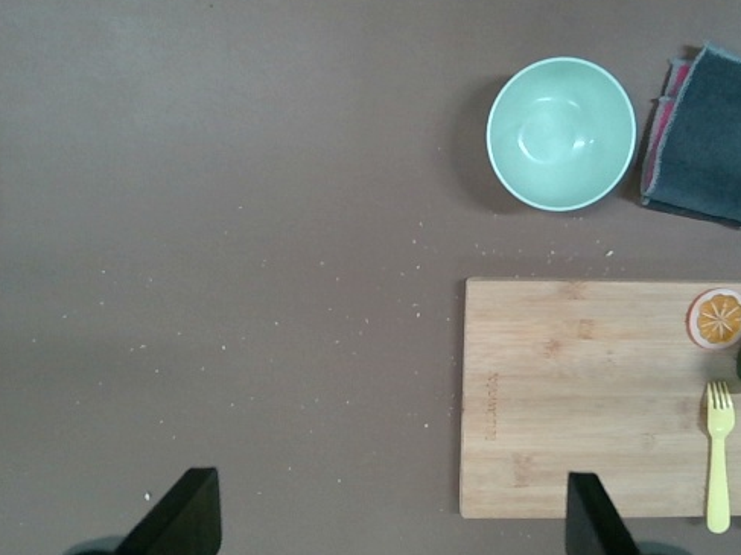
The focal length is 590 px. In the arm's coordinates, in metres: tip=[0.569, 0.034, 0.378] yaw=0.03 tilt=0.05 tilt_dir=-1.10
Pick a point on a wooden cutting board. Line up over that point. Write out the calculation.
Wooden cutting board: at (588, 374)
Spot straight below the gripper: (412, 270)
Offset right in the image: about 0.160 m
Offset up in the image: about -0.098 m
Image right, in the arm's axes = (cos(yaw), sin(yaw)) = (cos(0.03), sin(0.03)) = (1.000, 0.030)
Image up, in the arm's axes = (-sin(yaw), cos(yaw)) = (-0.030, 1.000)
Move = offset right * image right + offset up * image up = 0.160 * (1.000, 0.030) + (-0.098) * (-0.030, 1.000) = (0.163, -0.093) m
Target = tip + move = (0.569, 0.034) + (0.163, -0.093) = (0.732, -0.059) m
Length of the move = sqrt(0.163^2 + (-0.093)^2) = 0.188 m
Lined up already (within 0.02 m)? 0.188 >= 0.02, so no
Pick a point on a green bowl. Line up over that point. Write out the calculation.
Green bowl: at (560, 120)
Spot straight below the gripper: (412, 270)
Offset right in the image: about 0.128 m
Offset up in the image: about 0.130 m
Image right, in the arm's axes = (cos(yaw), sin(yaw)) = (cos(0.03), sin(0.03)) = (1.000, 0.030)
Image up, in the arm's axes = (-sin(yaw), cos(yaw)) = (-0.030, 1.000)
Move = offset right * image right + offset up * image up = 0.128 * (1.000, 0.030) + 0.130 * (-0.030, 1.000) = (0.124, 0.134) m
Target = tip + move = (0.569, 0.034) + (0.124, 0.134) = (0.693, 0.168) m
Length of the move = sqrt(0.124^2 + 0.134^2) = 0.183 m
Lined up already (within 0.02 m)? 0.183 >= 0.02, so no
